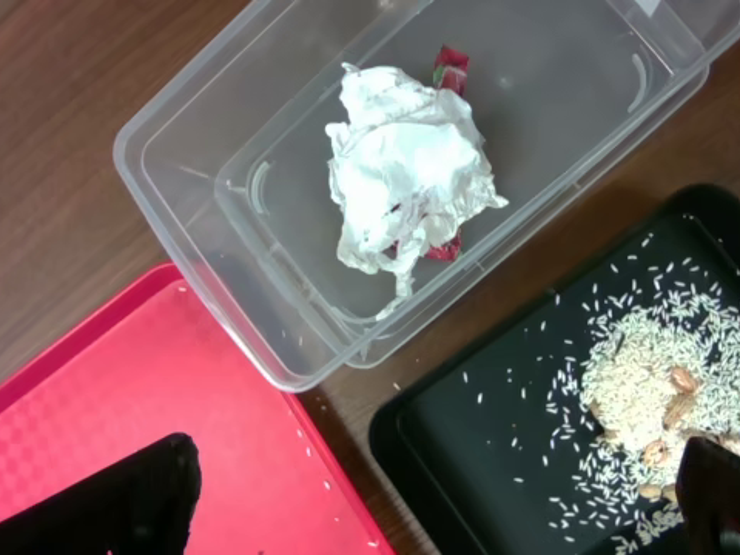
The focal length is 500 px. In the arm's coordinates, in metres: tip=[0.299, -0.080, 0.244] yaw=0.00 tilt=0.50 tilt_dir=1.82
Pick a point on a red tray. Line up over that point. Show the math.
Red tray: pixel (145, 376)
Spot straight below the gripper: (488, 345)
Error right in the image ≈ -0.266 m
Error up in the image ≈ -0.031 m
Image right, in the arm's axes = (cos(yaw), sin(yaw)) = (cos(0.00), sin(0.00)) = (1.000, 0.000)
Image up, in the arm's axes = (-sin(yaw), cos(yaw)) = (0.000, 1.000)
Move = error right × image right + error up × image up = -0.266 × (1.000, 0.000) + (-0.031) × (0.000, 1.000) = (-0.266, -0.031) m
Goal = tip + move = (0.299, -0.080) + (-0.266, -0.031) = (0.033, -0.111) m
Length of the move = √((-0.266)² + (-0.031)²) = 0.268 m
Lined up to begin with (within 0.02 m)? 0.268 ≥ 0.02, so no
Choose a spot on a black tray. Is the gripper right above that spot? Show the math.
Black tray: pixel (447, 457)
Spot straight below the gripper: (488, 345)
Error right in the image ≈ -0.029 m
Error up in the image ≈ -0.079 m
Image right, in the arm's axes = (cos(yaw), sin(yaw)) = (cos(0.00), sin(0.00)) = (1.000, 0.000)
Image up, in the arm's axes = (-sin(yaw), cos(yaw)) = (0.000, 1.000)
Move = error right × image right + error up × image up = -0.029 × (1.000, 0.000) + (-0.079) × (0.000, 1.000) = (-0.029, -0.079) m
Goal = tip + move = (0.299, -0.080) + (-0.029, -0.079) = (0.270, -0.159) m
Length of the move = √((-0.029)² + (-0.079)²) = 0.084 m
Lined up (within 0.02 m)? 0.084 ≥ 0.02, so no
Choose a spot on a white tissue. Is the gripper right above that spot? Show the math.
White tissue: pixel (409, 164)
Spot straight below the gripper: (488, 345)
Error right in the image ≈ -0.048 m
Error up in the image ≈ 0.115 m
Image right, in the arm's axes = (cos(yaw), sin(yaw)) = (cos(0.00), sin(0.00)) = (1.000, 0.000)
Image up, in the arm's axes = (-sin(yaw), cos(yaw)) = (0.000, 1.000)
Move = error right × image right + error up × image up = -0.048 × (1.000, 0.000) + 0.115 × (0.000, 1.000) = (-0.048, 0.115) m
Goal = tip + move = (0.299, -0.080) + (-0.048, 0.115) = (0.251, 0.035) m
Length of the move = √((-0.048)² + 0.115²) = 0.125 m
Lined up (within 0.02 m)? 0.125 ≥ 0.02, so no
